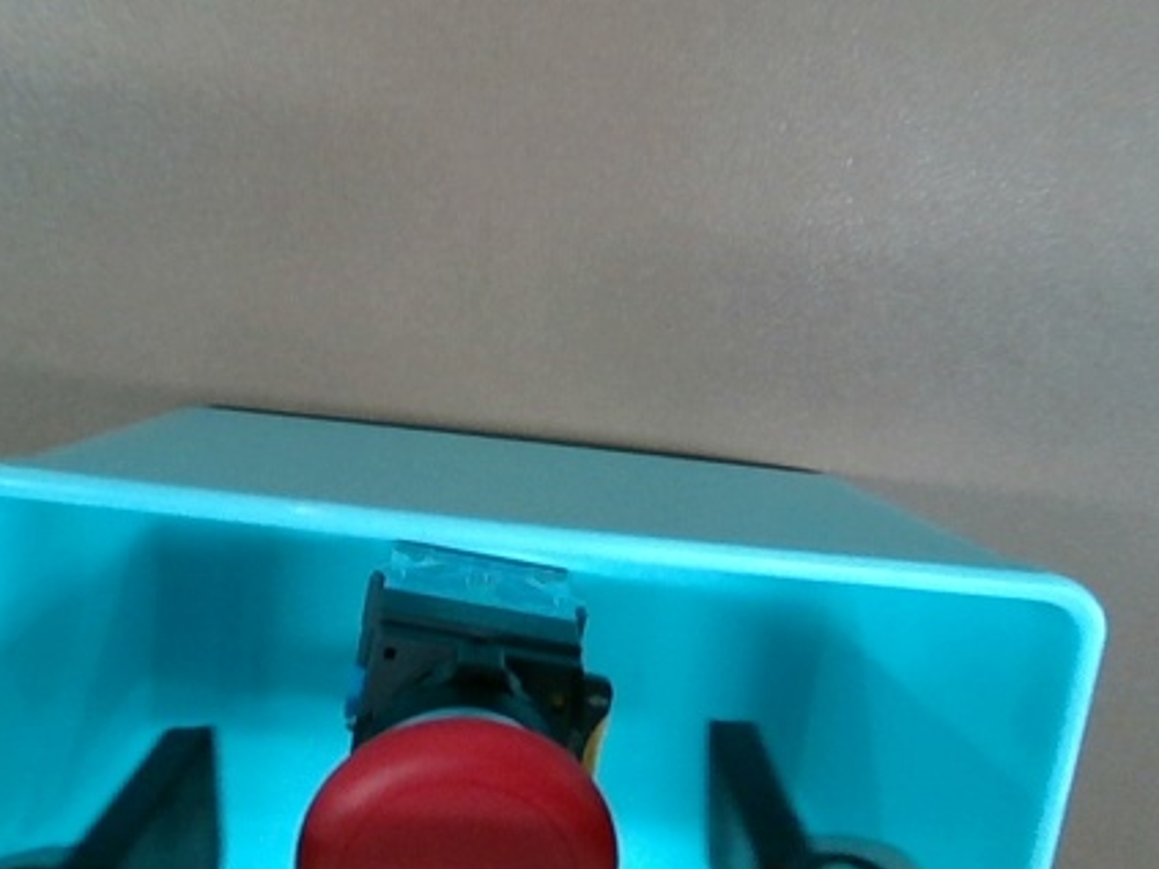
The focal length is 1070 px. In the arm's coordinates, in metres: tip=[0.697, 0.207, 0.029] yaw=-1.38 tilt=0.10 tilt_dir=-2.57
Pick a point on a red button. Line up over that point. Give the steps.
Red button: at (458, 862)
Spot straight below the gripper: (465, 767)
Gap right in the picture: about 0.001 m
Gap up in the picture: about 0.014 m (measured parallel to the ground, though from here the point appears below the landing spot)
Picture right, in the arm's axes = (cos(yaw), sin(yaw)) = (cos(-1.38), sin(-1.38)) = (0.190, -0.982)
Picture up, in the arm's axes = (-sin(yaw), cos(yaw)) = (0.982, 0.190)
Move = gap right * picture right + gap up * picture up = 0.001 * (0.190, -0.982) + 0.014 * (0.982, 0.190) = (0.014, 0.002) m
Goal = tip + move = (0.697, 0.207) + (0.014, 0.002) = (0.711, 0.209) m
Length of the move = sqrt(0.014^2 + 0.002^2) = 0.014 m
Lined up to begin with (within 0.02 m)? 0.014 < 0.02, so yes
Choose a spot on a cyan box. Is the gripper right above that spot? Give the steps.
Cyan box: at (469, 492)
Spot straight below the gripper: (465, 767)
Gap right in the picture: about 0.002 m
Gap up in the picture: about 0.048 m
Picture right, in the arm's axes = (cos(yaw), sin(yaw)) = (cos(-1.38), sin(-1.38)) = (0.190, -0.982)
Picture up, in the arm's axes = (-sin(yaw), cos(yaw)) = (0.982, 0.190)
Move = gap right * picture right + gap up * picture up = 0.002 * (0.190, -0.982) + 0.048 * (0.982, 0.190) = (0.048, 0.007) m
Goal = tip + move = (0.697, 0.207) + (0.048, 0.007) = (0.745, 0.214) m
Length of the move = sqrt(0.048^2 + 0.007^2) = 0.049 m
Lined up (within 0.02 m)? 0.049 >= 0.02, so no
